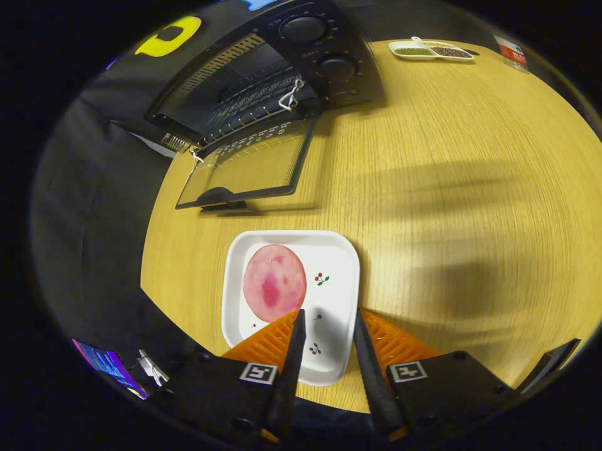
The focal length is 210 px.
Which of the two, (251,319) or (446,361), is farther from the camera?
(251,319)

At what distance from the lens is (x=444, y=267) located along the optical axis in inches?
4.84

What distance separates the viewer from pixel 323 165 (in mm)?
214

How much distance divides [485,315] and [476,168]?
0.455ft

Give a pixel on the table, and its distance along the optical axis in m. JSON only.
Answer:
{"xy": [458, 188], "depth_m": 0.128}

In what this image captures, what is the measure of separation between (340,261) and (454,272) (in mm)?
93

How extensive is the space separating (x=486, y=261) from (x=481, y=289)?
2.4cm

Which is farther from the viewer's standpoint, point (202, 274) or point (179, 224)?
point (179, 224)

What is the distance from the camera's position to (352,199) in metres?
0.184

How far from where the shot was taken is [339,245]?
16.4 centimetres

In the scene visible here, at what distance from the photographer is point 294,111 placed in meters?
0.195

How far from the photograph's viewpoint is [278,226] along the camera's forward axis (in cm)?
22.6

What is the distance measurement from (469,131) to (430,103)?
62 mm

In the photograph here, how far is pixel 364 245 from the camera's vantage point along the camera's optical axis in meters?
0.166

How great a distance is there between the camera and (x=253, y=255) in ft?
0.699

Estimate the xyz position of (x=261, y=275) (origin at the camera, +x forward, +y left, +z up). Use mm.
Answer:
(198, 40, -56)

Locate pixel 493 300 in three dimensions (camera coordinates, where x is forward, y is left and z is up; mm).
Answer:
(90, -139, -63)

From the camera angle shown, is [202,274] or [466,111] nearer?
[466,111]
